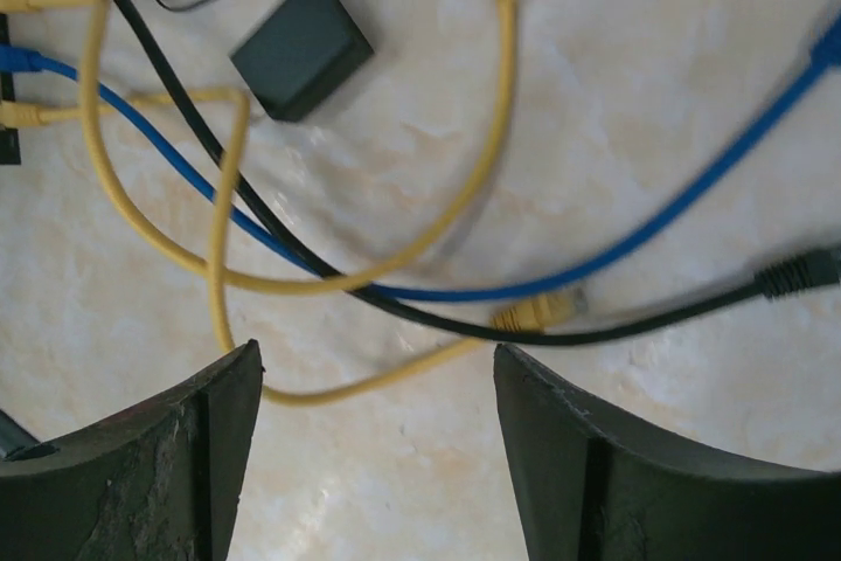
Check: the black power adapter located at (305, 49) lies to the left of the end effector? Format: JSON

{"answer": true}

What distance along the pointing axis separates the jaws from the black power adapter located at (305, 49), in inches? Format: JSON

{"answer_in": 4.8}

